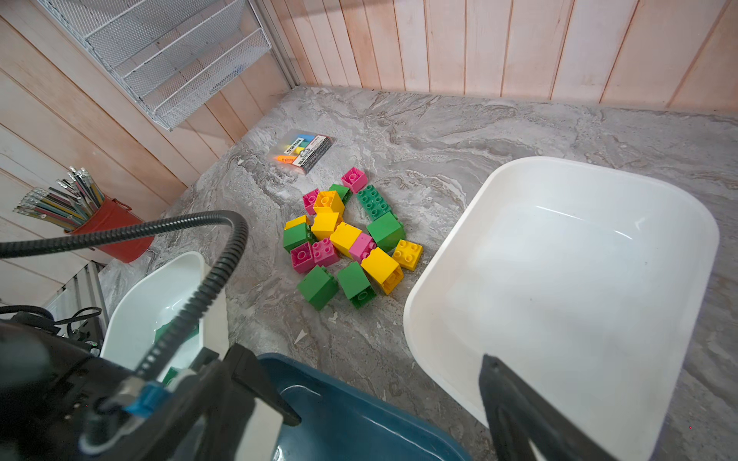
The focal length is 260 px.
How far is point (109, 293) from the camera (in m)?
0.542
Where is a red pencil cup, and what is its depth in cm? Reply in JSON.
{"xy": [113, 216], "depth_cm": 53.8}
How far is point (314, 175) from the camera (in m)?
0.517
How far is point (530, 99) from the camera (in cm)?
45.4
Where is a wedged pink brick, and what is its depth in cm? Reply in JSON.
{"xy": [303, 263], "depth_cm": 36.9}
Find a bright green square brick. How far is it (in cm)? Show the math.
Position in the image: (319, 285)
Edge pixels: (306, 299), (330, 274)
Span in the image = sqrt((330 - 306)^2 + (299 - 274)^2) = 35 px
Real span ≈ 4.2 cm
Depth = focal length * real span / span in the image = 260 * 4.2 / 35 = 31.2 cm
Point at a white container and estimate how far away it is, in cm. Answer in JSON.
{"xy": [562, 282], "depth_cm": 25.9}
